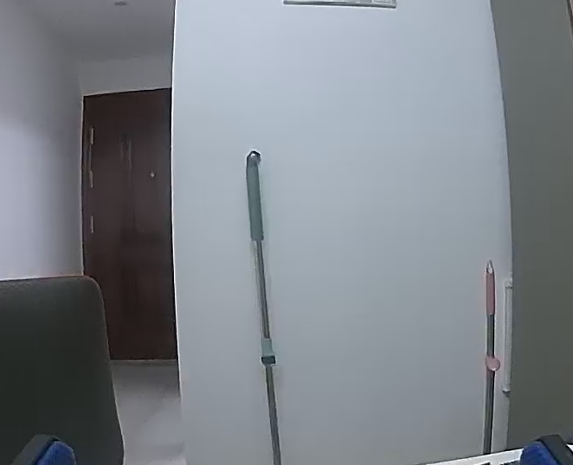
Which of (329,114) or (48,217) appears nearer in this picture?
(329,114)

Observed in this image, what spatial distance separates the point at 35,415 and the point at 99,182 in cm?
333.9

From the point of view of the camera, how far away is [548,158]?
3.881 ft

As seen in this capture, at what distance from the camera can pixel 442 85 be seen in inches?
57.49

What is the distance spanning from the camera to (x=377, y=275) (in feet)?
4.74

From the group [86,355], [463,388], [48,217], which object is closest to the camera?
[86,355]

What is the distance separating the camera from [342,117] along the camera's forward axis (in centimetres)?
145.5

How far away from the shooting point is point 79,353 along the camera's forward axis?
99.8 centimetres

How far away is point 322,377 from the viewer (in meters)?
1.43

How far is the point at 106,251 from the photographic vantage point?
4021mm

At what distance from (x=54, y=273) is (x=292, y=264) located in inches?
104.77

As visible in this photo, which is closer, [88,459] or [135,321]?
[88,459]

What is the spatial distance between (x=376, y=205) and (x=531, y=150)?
45.0 cm

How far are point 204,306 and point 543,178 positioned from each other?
3.124ft

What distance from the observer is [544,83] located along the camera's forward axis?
3.831 feet

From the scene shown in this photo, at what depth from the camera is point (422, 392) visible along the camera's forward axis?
143.8cm

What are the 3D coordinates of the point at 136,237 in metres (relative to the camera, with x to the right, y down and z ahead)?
(-1.162, 0.025, 4.015)

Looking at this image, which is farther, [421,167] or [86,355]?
[421,167]

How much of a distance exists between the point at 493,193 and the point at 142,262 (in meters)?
3.09

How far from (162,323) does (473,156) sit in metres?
3.08

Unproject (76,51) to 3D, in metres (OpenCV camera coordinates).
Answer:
(-1.647, -1.458, 3.810)

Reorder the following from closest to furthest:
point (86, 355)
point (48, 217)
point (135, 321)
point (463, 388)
point (86, 355)
point (463, 388)
point (48, 217)
point (135, 321)

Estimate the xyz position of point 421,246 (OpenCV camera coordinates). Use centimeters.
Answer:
(37.6, 3.7, 144.9)
